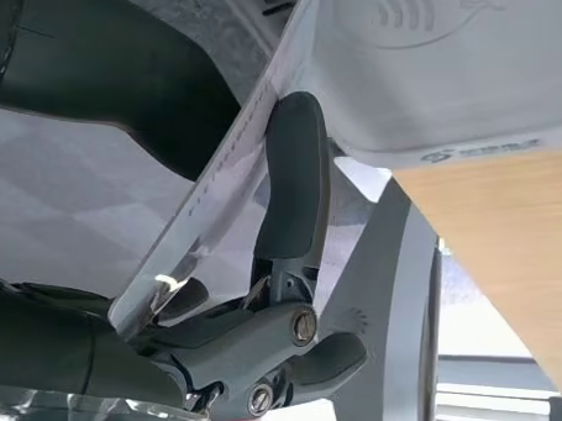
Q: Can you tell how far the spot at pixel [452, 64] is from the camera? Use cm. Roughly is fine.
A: Maybe 13 cm.
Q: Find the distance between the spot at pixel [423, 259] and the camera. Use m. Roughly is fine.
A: Close to 1.41 m.
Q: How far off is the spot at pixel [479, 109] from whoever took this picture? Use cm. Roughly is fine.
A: Approximately 15 cm.
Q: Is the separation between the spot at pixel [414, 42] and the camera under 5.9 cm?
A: Nope
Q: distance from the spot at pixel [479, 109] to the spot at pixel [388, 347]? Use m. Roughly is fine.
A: 1.15 m
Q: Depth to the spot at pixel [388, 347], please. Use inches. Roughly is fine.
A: Around 48 in.
